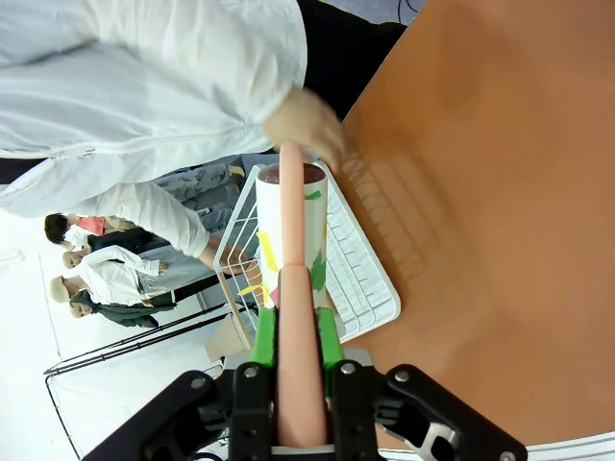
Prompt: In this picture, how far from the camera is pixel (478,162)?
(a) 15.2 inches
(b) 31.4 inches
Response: (a) 15.2 inches

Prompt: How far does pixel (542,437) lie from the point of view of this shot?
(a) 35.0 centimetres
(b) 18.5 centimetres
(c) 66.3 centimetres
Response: (a) 35.0 centimetres

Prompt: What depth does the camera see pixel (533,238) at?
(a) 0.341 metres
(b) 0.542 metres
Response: (a) 0.341 metres

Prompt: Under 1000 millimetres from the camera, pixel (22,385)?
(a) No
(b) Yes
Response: (a) No

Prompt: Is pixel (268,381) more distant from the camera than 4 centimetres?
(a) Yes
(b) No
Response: (a) Yes

